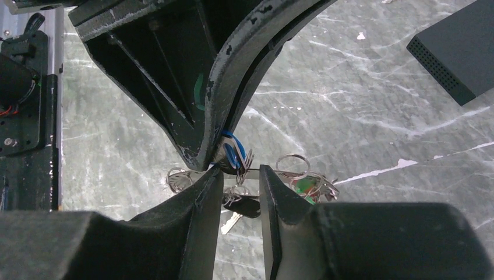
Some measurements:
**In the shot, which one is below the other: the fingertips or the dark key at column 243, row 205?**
In the shot, the dark key at column 243, row 205 is below the fingertips.

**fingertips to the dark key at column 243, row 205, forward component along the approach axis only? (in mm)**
Approximately 42 millimetres.

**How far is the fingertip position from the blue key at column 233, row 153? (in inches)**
Estimated at 1.1 inches.

